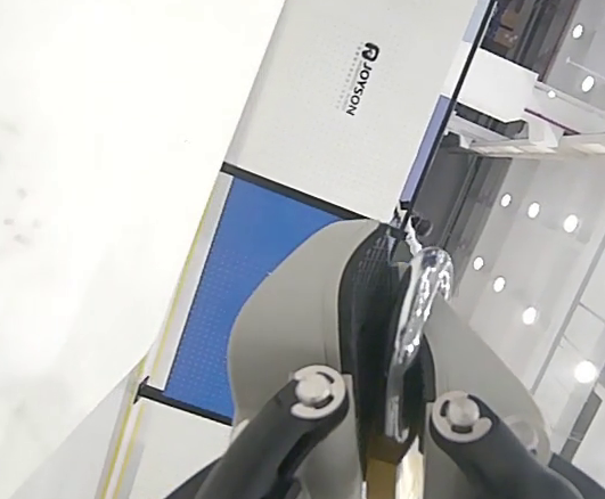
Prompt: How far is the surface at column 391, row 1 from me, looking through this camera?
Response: 2.88 metres

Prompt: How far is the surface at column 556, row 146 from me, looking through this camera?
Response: 11.53 metres

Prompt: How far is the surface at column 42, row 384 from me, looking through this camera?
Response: 0.39 metres

